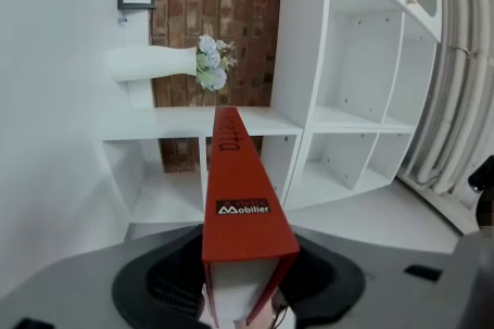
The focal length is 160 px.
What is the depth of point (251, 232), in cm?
7.6
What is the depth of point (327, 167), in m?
0.727
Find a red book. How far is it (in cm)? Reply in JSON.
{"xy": [250, 243], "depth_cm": 7.1}
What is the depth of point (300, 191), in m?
0.578
